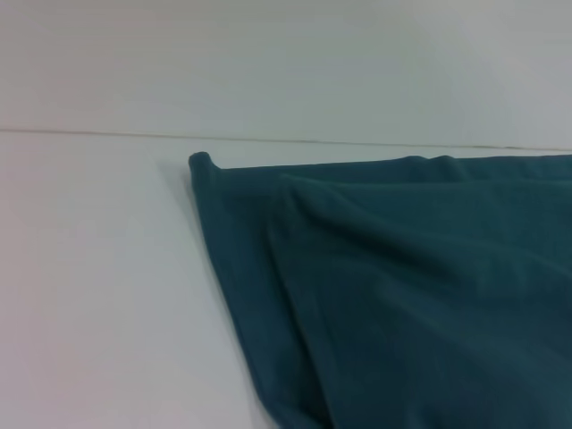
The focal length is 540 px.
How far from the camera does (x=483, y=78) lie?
0.523m

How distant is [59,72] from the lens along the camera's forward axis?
35.5 cm

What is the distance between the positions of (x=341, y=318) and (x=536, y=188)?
21.3 centimetres

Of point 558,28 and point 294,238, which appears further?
point 558,28

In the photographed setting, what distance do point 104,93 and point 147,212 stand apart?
0.110 metres

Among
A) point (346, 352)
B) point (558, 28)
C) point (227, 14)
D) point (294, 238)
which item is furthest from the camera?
point (558, 28)

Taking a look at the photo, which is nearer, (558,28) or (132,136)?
(132,136)

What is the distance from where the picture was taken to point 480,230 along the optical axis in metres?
0.338

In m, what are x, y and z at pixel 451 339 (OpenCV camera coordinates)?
(0.083, 0.059, 0.266)

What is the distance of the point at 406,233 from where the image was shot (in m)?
0.319

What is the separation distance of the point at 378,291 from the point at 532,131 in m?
0.278

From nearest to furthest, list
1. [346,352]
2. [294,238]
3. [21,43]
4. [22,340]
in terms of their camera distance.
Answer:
[22,340] < [346,352] < [294,238] < [21,43]

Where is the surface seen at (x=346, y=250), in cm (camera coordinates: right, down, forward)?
(3.6, 1.8, 29.5)

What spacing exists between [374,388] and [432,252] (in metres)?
0.099

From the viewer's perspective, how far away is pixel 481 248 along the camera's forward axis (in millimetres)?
325

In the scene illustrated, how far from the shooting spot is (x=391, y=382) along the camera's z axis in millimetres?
244

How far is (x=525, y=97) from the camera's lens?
514 millimetres

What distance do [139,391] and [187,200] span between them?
0.375ft

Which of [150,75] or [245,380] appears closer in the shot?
[245,380]

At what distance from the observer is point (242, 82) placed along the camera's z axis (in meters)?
0.405

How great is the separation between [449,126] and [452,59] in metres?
0.135

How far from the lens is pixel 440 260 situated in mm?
308

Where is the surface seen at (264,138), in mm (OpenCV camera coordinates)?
(-10, -53, 361)
